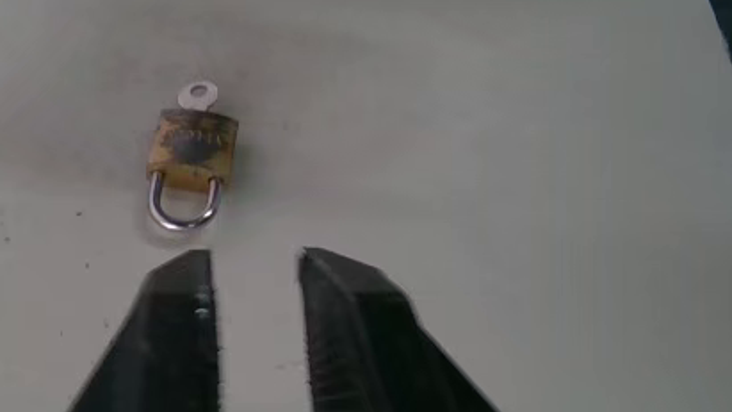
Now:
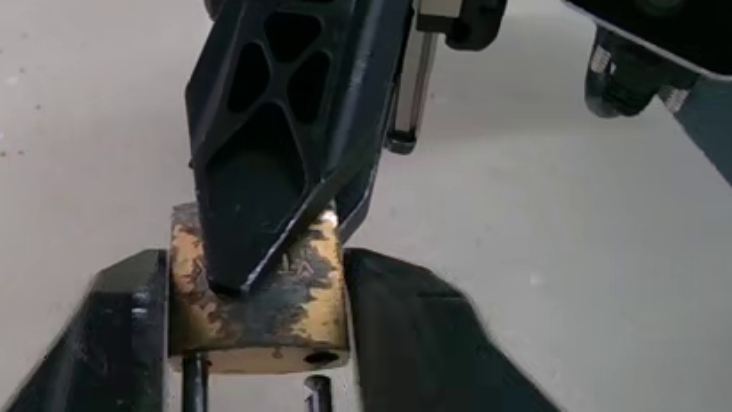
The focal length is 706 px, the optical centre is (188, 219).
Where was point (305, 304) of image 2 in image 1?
moved
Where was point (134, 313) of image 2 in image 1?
on the gripper
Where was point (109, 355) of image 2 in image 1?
on the gripper
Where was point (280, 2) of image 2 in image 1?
moved
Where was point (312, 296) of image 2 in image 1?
moved
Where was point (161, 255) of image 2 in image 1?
on the gripper
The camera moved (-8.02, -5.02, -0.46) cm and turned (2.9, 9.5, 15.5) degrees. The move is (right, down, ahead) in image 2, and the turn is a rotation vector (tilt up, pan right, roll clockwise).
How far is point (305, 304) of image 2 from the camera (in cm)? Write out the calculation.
In image 1: it moved, so can't triangulate
Depth ~ 8.9 cm
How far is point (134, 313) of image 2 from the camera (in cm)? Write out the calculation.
In image 1: it moves with the camera, so can't triangulate
Depth ~ 7.9 cm
